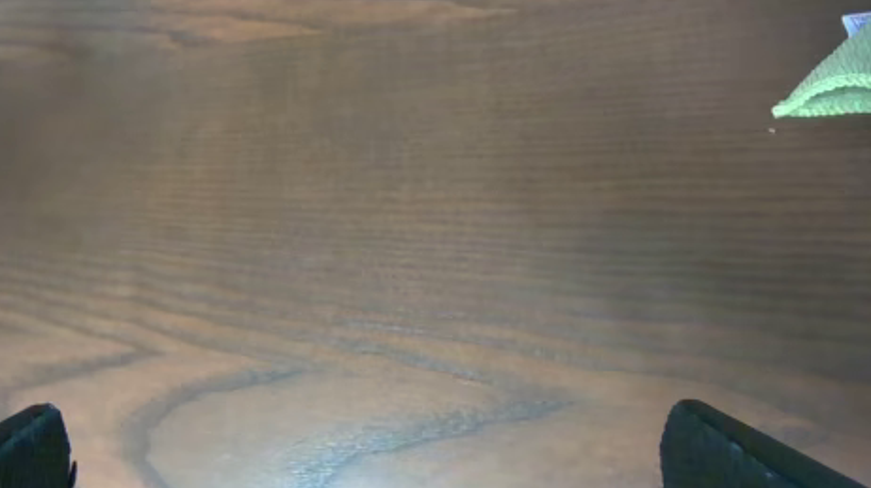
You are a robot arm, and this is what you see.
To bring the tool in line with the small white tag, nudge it right.
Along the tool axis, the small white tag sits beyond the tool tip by 17.9 centimetres.
